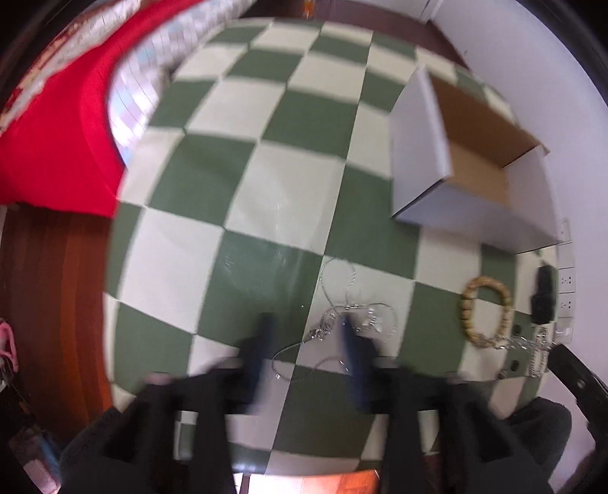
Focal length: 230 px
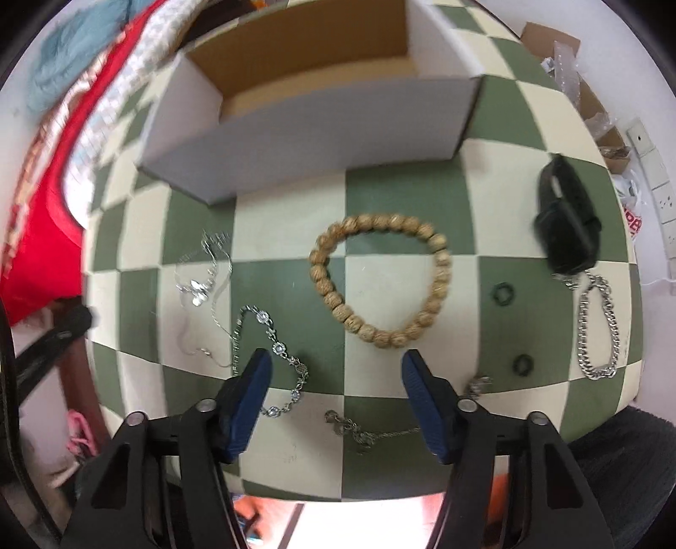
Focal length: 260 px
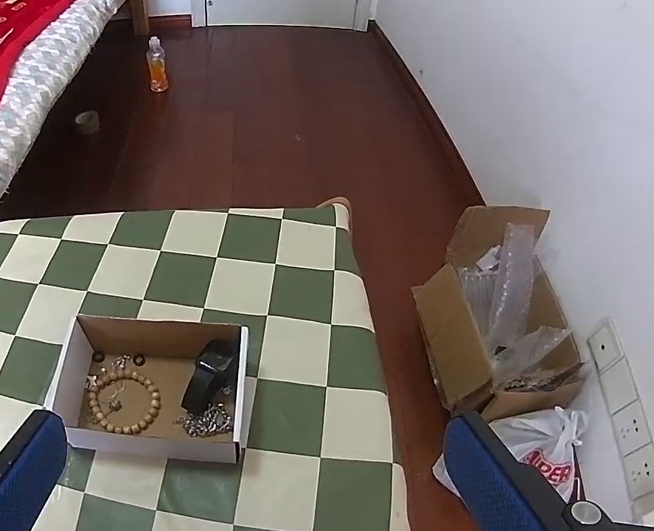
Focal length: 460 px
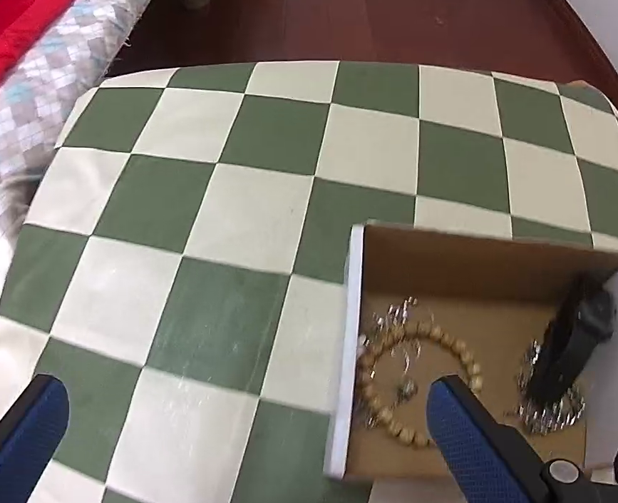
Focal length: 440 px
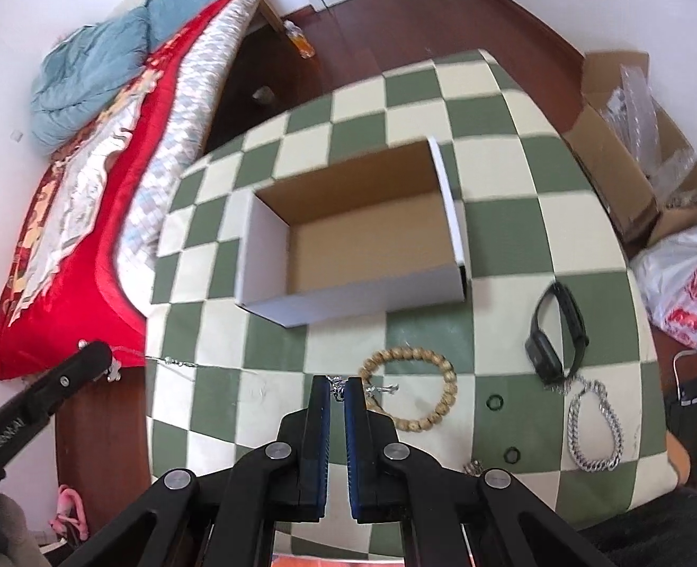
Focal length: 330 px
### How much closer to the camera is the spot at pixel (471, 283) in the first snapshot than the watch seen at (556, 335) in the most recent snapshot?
1.9 inches

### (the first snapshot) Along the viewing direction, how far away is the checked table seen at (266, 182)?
6.5 inches

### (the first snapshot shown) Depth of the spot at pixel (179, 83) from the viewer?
7.0 inches

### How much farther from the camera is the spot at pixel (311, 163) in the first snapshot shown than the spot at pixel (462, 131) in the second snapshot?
2.6 inches

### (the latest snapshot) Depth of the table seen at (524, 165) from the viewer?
10.8 inches

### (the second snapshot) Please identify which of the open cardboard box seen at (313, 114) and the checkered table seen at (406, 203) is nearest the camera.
the open cardboard box

